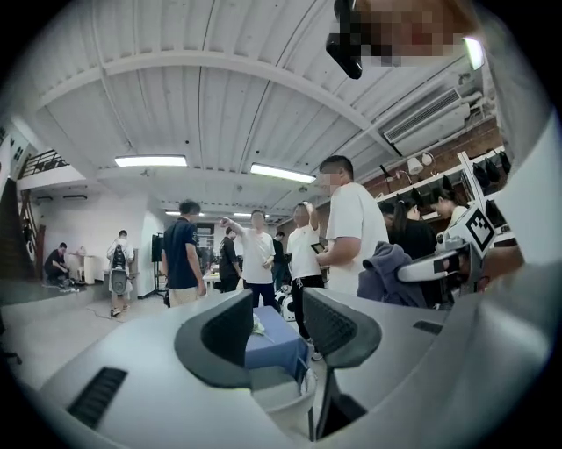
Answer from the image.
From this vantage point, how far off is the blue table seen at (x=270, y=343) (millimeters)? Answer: around 603 mm
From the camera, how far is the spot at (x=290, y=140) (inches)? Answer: around 78 in
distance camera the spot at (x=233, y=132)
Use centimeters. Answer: around 171 cm
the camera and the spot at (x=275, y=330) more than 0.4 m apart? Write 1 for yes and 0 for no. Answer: 1
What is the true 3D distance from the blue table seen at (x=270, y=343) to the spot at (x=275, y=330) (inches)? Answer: around 6 in
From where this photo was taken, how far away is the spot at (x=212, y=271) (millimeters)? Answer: around 2732 mm
